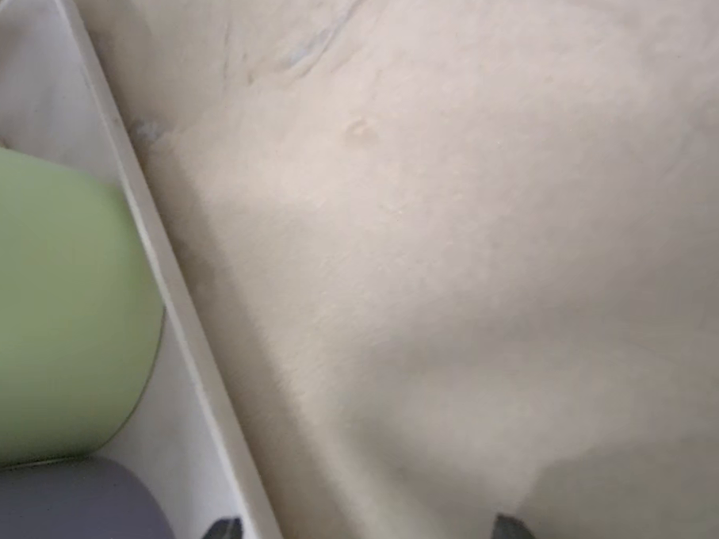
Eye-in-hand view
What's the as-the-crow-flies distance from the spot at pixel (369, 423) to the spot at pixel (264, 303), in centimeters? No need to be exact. ~4 cm
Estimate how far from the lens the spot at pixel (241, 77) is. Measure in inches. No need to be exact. ~6 in
